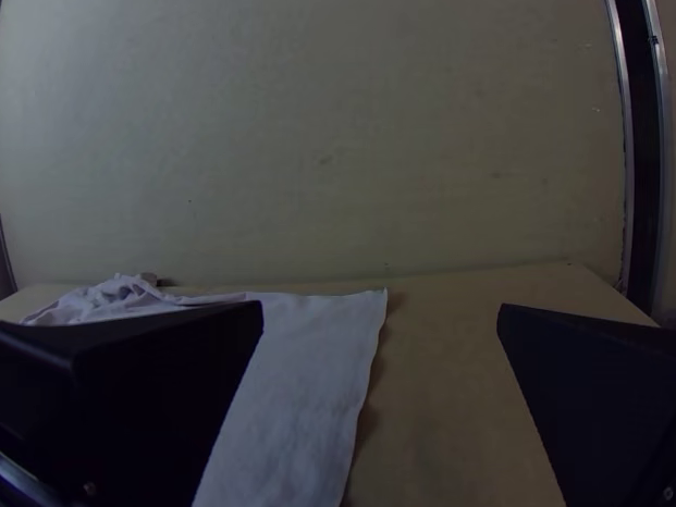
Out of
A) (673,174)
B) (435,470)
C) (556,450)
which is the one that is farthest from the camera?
(673,174)

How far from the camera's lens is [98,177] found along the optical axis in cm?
64.1

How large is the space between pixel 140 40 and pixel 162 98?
0.137m

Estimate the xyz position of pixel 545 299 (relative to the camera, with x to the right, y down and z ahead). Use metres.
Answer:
(0.251, 0.062, 0.405)

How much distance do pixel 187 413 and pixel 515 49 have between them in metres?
0.583

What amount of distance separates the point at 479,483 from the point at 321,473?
104 millimetres

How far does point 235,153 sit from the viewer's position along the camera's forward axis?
574mm

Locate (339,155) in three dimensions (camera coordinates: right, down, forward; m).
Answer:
(0.000, -0.146, 0.545)

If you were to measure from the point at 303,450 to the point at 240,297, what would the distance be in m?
0.341

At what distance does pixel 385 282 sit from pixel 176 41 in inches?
21.34

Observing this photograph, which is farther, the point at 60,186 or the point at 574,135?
the point at 60,186

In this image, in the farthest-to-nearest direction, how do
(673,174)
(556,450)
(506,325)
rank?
(673,174)
(506,325)
(556,450)

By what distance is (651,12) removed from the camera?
0.350 metres

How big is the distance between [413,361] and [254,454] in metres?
0.173

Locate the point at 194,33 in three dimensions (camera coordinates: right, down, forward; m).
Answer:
(-0.259, -0.367, 0.527)

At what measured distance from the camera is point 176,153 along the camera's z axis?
1.947 ft

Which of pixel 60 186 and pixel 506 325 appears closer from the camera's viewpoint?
pixel 506 325

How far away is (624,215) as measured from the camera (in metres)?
0.483

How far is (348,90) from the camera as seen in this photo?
51.4cm

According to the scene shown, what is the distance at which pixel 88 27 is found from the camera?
0.555 meters

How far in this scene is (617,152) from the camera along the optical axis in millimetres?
457

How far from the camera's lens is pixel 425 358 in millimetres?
346

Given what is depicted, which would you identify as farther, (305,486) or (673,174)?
(673,174)
